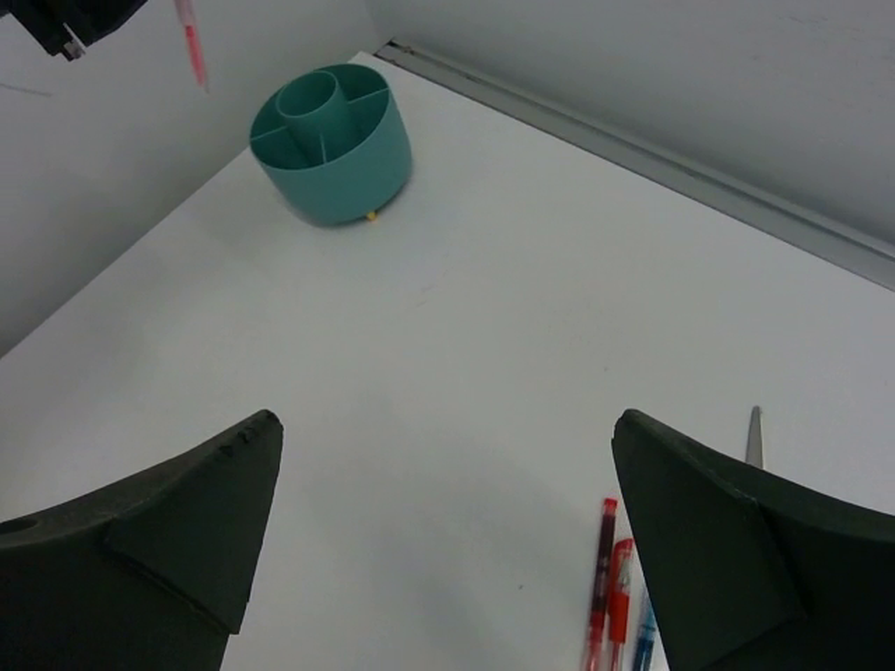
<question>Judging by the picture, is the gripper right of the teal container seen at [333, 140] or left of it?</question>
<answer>right</answer>
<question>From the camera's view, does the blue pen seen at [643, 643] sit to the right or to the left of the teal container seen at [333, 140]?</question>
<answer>right</answer>
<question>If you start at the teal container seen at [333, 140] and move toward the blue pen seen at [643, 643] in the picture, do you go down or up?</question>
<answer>down</answer>
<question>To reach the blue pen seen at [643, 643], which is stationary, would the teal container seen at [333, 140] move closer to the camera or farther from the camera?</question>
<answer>closer</answer>
